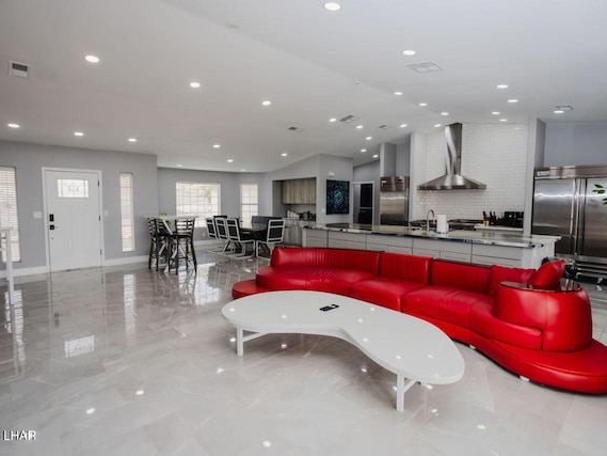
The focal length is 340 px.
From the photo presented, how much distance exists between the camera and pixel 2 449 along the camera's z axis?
1.88m

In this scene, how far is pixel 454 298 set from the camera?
10.6ft

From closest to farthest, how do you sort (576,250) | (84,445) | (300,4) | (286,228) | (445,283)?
(84,445), (300,4), (445,283), (576,250), (286,228)

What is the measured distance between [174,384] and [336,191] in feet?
26.4

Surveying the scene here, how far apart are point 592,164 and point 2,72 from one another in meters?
7.99

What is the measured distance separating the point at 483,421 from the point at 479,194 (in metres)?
6.20

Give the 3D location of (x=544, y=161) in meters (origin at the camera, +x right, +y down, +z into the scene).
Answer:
(4.65, -1.28, 6.62)

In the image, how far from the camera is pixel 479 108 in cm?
566

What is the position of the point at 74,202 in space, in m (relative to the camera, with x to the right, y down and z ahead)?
(-4.72, -0.53, 7.02)

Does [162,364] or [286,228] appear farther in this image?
[286,228]

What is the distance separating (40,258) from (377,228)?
21.2 ft

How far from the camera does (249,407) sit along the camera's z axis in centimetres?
224

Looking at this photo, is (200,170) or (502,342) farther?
(200,170)

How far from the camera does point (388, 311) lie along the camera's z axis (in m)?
2.92

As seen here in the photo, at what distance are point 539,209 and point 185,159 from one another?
313 inches

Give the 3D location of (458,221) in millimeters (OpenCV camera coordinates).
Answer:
(3314, -138, 7336)

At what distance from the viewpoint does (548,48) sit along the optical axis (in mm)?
3065

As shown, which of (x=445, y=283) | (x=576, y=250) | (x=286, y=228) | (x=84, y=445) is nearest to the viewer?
(x=84, y=445)

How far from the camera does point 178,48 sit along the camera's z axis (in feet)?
10.2

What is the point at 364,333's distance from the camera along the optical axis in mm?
2444

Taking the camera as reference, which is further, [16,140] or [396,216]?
[396,216]

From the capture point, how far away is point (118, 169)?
24.7ft

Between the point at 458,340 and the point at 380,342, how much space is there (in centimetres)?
129
